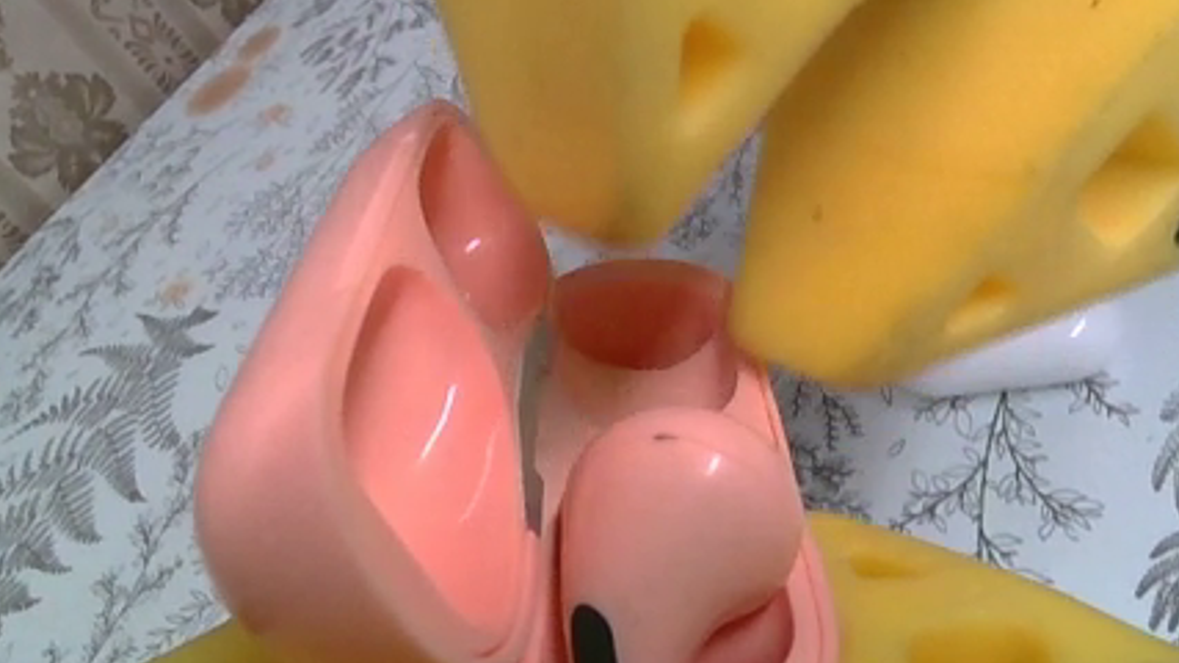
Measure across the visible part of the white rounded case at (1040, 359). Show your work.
Real size ≈ 4.8 cm
Opposite edges: (938, 397), (1123, 330)
Apparent size = √((1123 - 938)² + (397 - 330)²) = 197 px
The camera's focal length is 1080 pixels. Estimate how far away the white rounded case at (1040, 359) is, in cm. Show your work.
Depth = focal length · real size / apparent size = 1080 · 4.8 / 197 = 26.3 cm
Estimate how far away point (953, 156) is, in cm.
8.2
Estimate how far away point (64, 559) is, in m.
0.364
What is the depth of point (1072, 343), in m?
0.261
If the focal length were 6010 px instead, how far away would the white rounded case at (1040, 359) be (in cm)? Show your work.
Depth = focal length · real size / apparent size = 6010 · 4.8 / 197 = 146.4 cm
